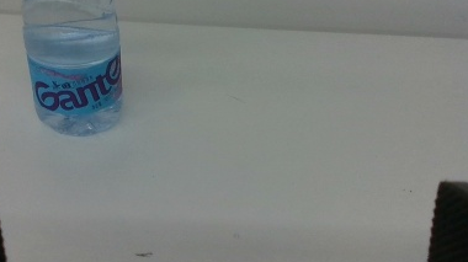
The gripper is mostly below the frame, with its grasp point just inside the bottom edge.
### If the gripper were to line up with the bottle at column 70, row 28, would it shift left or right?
Left.

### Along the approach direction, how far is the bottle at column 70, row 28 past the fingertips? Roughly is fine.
~26 centimetres.

